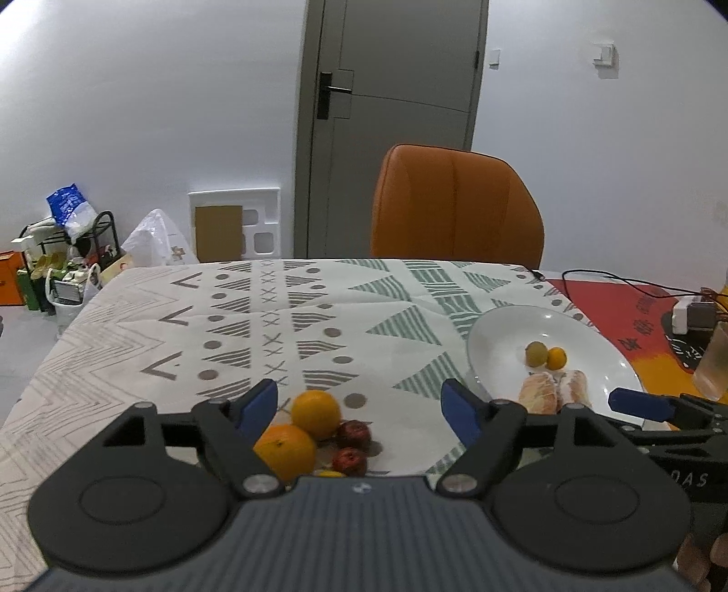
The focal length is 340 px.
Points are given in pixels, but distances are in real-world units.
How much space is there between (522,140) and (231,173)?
1.330 metres

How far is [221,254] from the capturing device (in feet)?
5.210

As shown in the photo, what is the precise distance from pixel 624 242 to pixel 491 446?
105.7cm

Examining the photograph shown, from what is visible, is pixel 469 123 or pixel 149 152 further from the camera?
pixel 469 123

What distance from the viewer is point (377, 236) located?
2.162ft

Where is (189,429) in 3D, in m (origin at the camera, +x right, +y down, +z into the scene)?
(-0.051, 0.037, 0.086)

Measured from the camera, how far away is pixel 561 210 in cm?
103.8

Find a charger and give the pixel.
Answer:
(692, 314)

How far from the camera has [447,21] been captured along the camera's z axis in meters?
1.200

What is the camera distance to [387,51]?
1262 mm

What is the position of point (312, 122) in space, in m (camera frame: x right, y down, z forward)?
(-0.228, -0.845, 1.401)

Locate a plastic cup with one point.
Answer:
(715, 364)

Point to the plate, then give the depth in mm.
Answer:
(496,333), 342 mm

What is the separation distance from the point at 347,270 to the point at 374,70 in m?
1.341

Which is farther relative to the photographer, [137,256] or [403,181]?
[137,256]

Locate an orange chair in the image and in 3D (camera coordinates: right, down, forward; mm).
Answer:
(455, 205), at (228, -239, 775)

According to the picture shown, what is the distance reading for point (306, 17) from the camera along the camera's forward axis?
110.7cm

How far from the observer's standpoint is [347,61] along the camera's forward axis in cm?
126.5

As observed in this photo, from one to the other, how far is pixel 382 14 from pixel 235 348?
5.399ft

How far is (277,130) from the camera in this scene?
4.569ft

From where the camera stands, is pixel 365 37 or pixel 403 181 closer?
pixel 403 181
